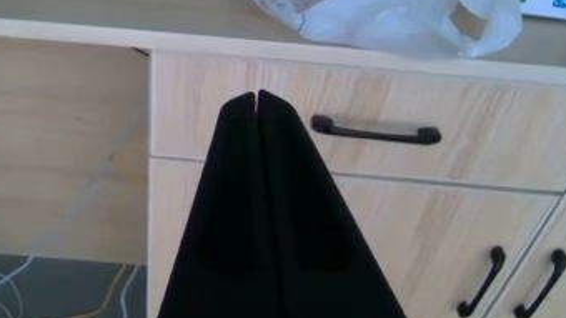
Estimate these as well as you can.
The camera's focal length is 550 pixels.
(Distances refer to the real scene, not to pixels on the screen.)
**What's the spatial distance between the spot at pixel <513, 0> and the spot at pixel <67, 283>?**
approximately 48.9 inches

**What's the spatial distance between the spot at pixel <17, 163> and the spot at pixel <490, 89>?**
approximately 41.8 inches

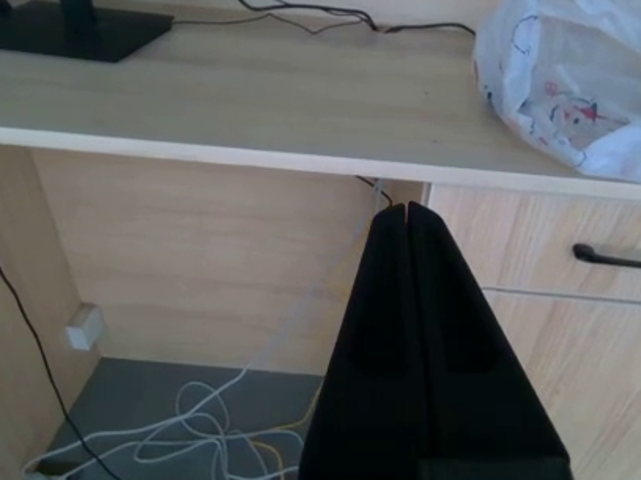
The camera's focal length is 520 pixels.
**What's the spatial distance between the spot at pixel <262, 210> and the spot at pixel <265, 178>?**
approximately 3.4 inches

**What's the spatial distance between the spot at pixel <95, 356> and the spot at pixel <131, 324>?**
approximately 6.0 inches

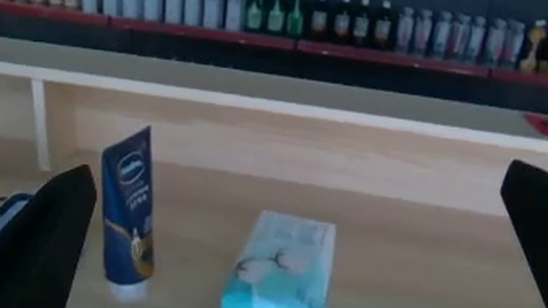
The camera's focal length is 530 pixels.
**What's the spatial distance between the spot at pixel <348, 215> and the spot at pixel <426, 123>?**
approximately 6.8 inches

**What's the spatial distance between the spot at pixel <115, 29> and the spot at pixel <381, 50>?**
approximately 48.9 inches

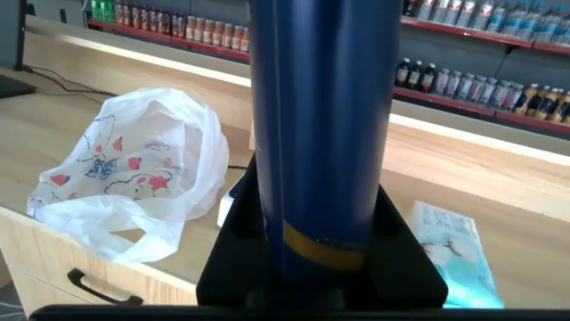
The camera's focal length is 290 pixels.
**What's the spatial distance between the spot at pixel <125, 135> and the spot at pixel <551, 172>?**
approximately 34.0 inches

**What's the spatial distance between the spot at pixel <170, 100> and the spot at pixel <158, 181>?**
approximately 6.0 inches

